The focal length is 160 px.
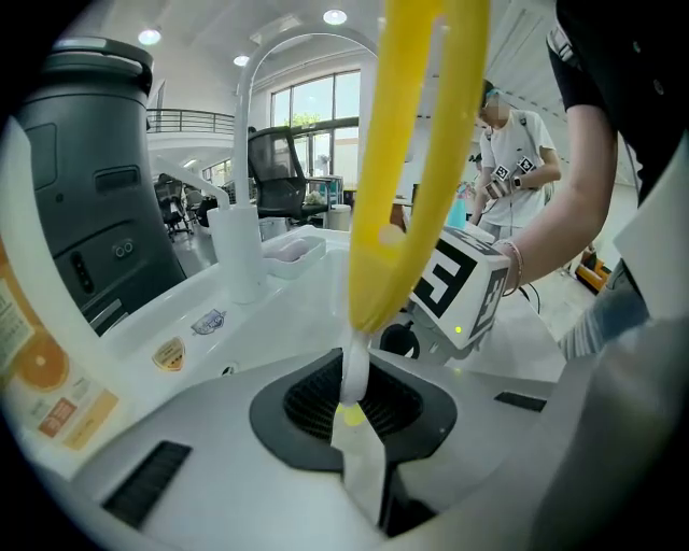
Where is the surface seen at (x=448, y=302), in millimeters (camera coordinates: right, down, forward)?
(71, 22, 100)

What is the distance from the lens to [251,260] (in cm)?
16.7

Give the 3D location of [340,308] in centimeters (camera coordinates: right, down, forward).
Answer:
(-1.2, 8.5, 36.5)

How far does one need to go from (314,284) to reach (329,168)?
17.568 ft

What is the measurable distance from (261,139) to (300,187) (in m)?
0.417

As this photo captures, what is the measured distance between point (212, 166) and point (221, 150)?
663 mm

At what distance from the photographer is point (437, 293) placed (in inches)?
4.20

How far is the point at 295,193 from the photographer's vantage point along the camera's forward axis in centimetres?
102.9

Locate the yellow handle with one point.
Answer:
[404,163]

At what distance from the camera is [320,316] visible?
303 millimetres

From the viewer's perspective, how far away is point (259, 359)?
0.173 meters

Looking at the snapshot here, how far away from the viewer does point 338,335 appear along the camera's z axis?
0.342 m

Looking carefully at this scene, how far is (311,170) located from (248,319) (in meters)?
5.697

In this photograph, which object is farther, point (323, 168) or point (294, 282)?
point (323, 168)

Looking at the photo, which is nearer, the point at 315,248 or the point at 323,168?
the point at 315,248

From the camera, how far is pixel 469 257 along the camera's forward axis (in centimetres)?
8.8

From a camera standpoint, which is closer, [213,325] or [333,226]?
[213,325]

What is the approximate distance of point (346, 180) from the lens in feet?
14.747
